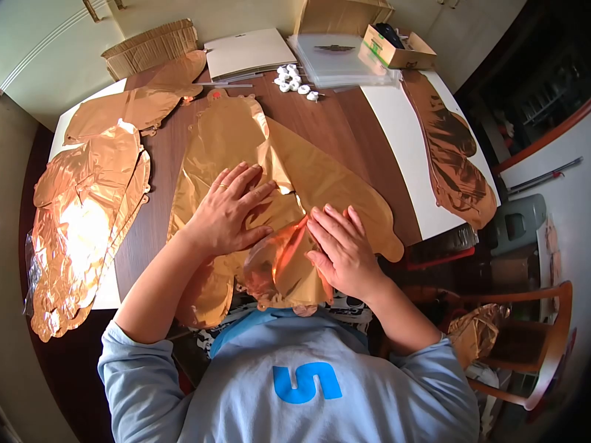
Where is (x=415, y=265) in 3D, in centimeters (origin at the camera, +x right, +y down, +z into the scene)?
(38.8, 14.1, 64.4)

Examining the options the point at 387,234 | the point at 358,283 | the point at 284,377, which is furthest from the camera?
the point at 387,234

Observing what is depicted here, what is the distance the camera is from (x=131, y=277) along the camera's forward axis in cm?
30.3

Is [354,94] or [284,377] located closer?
[284,377]

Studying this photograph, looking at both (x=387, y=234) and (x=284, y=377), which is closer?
(x=284, y=377)

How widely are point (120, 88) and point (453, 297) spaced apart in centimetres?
130.4

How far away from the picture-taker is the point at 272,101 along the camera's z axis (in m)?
0.401

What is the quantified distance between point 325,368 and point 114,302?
365 millimetres

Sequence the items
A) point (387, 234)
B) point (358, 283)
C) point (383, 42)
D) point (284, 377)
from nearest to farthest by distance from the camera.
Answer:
point (284, 377) → point (358, 283) → point (387, 234) → point (383, 42)

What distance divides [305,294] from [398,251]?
0.177 metres

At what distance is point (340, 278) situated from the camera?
30.7 centimetres

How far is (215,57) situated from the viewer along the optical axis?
0.398 metres

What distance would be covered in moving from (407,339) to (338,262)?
0.184m

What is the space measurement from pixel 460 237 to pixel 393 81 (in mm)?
564

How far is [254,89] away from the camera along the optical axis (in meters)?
0.402

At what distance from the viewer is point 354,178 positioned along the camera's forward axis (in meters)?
0.379

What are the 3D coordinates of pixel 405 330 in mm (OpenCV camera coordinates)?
(177, 171, 297)

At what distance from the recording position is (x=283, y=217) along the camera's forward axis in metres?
0.354

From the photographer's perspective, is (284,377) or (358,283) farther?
(358,283)

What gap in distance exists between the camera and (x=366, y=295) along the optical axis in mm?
305

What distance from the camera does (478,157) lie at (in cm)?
43.9

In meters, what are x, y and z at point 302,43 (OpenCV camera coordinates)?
(0.032, -0.449, 0.444)

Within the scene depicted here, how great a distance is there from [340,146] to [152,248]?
37.4cm
